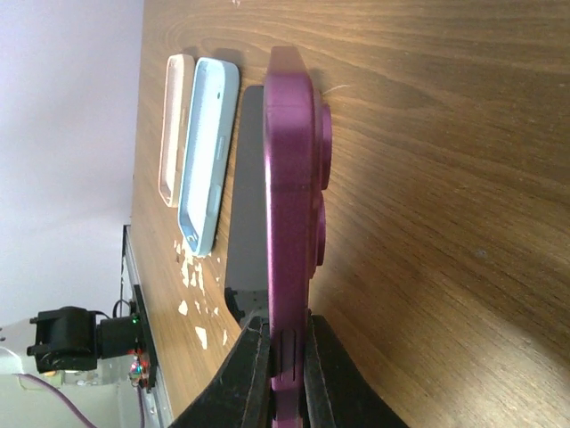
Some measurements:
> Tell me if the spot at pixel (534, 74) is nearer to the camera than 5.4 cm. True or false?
False.
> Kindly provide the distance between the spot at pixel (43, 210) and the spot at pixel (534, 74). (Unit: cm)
That's roughly 84.7 cm.
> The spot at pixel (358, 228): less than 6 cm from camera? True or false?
False.
